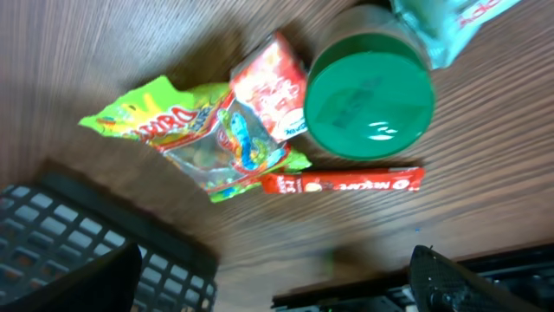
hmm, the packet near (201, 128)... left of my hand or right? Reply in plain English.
Aligning the TCP with the packet near (201, 128) requires a shift to the left.
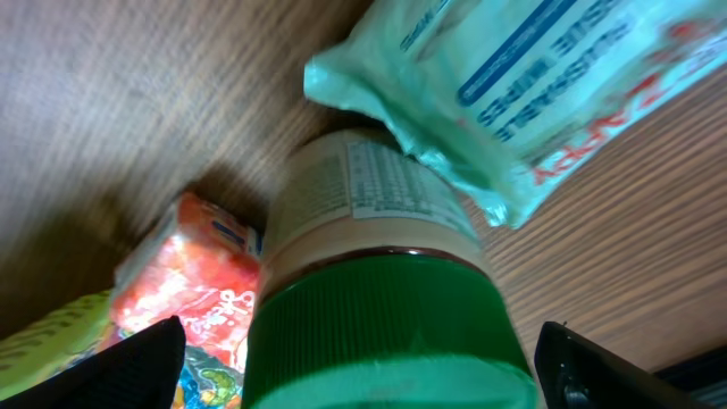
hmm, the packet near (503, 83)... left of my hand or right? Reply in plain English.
Aligning the TCP with the packet near (503, 83) requires a shift to the right.
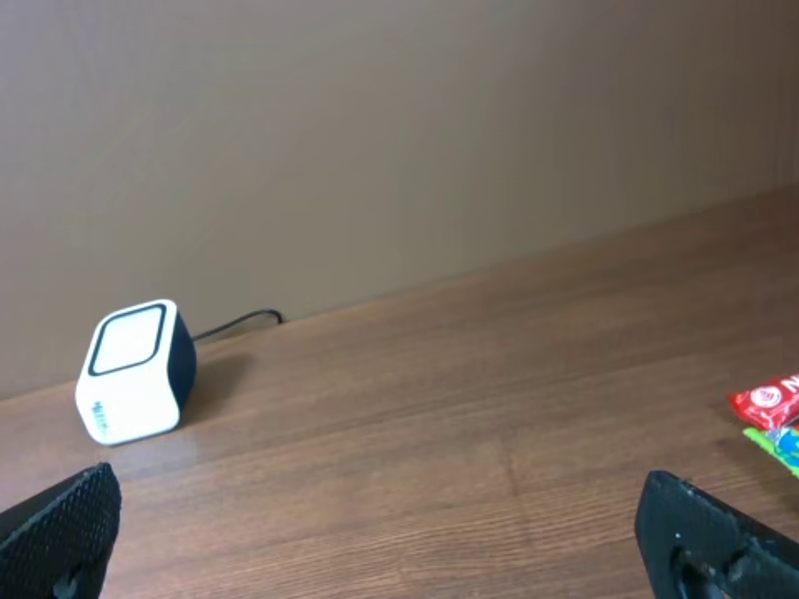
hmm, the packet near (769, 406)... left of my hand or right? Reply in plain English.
Aligning the TCP with the packet near (769, 406) requires a shift to the right.
